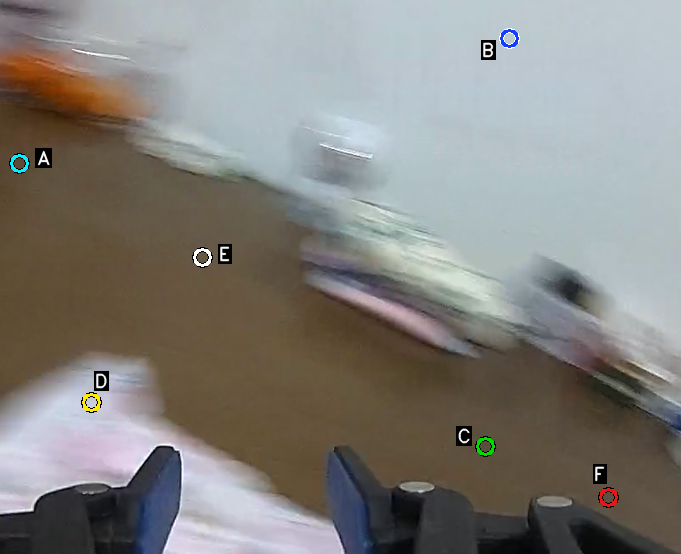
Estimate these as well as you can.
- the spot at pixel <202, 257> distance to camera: 19.5 inches
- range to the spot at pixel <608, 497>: 19.4 inches
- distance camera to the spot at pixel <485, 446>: 18.2 inches
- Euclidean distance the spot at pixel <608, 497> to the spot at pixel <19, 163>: 22.9 inches
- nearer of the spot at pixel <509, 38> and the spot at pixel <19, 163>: the spot at pixel <19, 163>
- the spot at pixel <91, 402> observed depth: 11.4 inches
